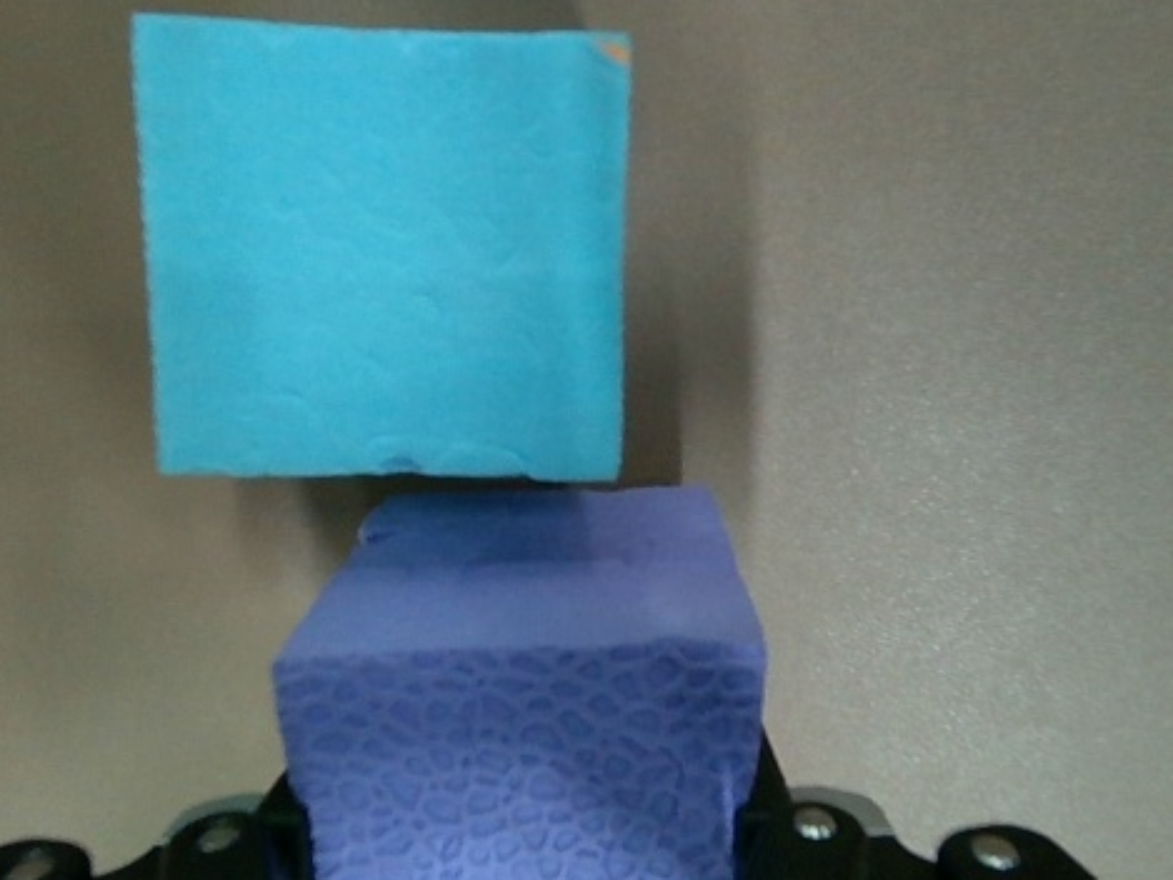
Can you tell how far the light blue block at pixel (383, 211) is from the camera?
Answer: 12.5 centimeters
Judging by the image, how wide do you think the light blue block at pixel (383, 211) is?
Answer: 6.1 centimeters
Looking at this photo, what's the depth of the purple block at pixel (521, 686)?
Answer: 11.6 centimeters
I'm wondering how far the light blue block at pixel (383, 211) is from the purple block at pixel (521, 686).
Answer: 6.2 centimeters
